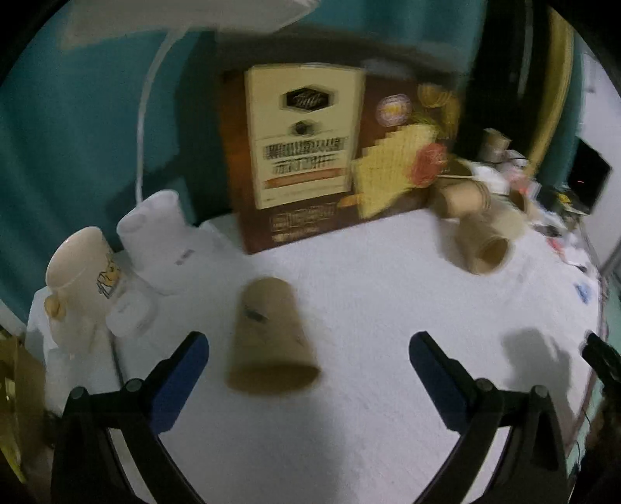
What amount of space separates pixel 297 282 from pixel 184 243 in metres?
0.160

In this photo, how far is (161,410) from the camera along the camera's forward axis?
0.193 ft

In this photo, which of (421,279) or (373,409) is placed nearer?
(373,409)

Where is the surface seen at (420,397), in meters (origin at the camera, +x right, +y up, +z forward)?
(0.109, -0.129, 0.186)

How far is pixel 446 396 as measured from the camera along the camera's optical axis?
0.067 m

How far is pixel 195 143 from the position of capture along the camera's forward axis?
0.280 m

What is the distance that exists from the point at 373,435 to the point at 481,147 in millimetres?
723

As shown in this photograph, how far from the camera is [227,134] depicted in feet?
0.627

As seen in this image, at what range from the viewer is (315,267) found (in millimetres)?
286

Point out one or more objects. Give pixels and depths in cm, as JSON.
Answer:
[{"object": "tipped paper cup", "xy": [272, 333], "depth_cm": 15.3}, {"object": "white tabletop", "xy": [369, 295], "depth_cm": 26.4}]

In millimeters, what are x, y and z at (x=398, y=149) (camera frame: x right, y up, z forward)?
(120, 152, 274)

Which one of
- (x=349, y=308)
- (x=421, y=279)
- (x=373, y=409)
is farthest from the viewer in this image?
(x=421, y=279)

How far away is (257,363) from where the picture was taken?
135mm

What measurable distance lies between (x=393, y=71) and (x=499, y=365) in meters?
0.367

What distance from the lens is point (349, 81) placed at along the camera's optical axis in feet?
0.614

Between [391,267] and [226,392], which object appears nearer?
[226,392]

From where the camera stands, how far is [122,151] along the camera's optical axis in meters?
0.215

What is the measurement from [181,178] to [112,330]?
236 millimetres
